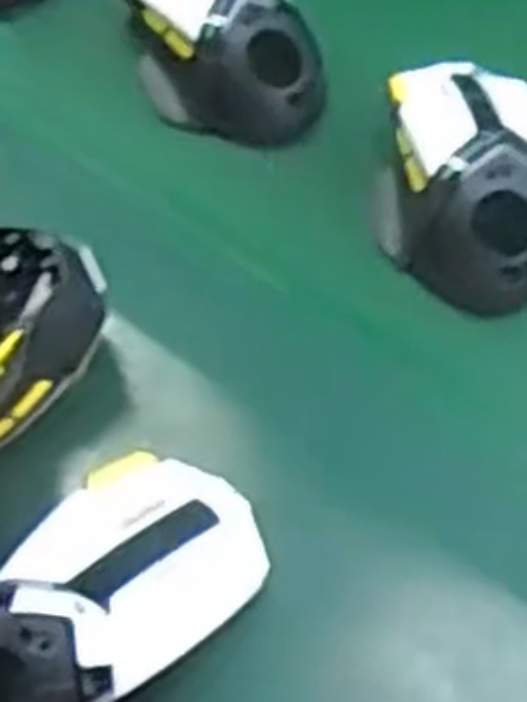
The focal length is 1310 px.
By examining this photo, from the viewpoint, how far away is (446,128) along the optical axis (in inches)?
20.29

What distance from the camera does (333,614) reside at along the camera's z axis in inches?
17.12

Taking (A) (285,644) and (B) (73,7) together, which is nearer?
(A) (285,644)

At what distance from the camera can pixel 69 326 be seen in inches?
17.81

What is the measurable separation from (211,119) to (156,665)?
0.791 feet

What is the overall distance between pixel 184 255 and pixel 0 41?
5.61 inches

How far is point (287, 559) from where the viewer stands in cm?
44.3

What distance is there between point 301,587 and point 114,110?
228mm

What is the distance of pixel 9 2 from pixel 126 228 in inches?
5.51

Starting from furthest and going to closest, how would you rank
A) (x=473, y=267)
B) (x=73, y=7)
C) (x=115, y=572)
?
1. (x=73, y=7)
2. (x=473, y=267)
3. (x=115, y=572)

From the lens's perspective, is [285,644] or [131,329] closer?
[285,644]

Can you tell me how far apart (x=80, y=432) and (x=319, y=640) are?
4.71 inches

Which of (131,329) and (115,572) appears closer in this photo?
(115,572)

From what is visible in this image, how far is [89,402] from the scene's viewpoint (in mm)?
489

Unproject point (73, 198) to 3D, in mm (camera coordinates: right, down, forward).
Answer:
(-78, -63, 536)

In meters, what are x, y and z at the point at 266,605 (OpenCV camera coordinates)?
(0.001, 0.084, 0.434)

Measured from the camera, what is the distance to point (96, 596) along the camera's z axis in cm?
40.8

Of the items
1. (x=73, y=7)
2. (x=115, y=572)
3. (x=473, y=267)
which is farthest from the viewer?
(x=73, y=7)

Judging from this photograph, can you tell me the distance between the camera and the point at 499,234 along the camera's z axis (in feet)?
1.649

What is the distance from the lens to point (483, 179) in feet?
1.643

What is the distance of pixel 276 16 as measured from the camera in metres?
0.553

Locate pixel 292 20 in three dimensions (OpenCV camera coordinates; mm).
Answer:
(12, -140, 554)

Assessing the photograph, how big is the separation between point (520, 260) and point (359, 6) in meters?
0.309
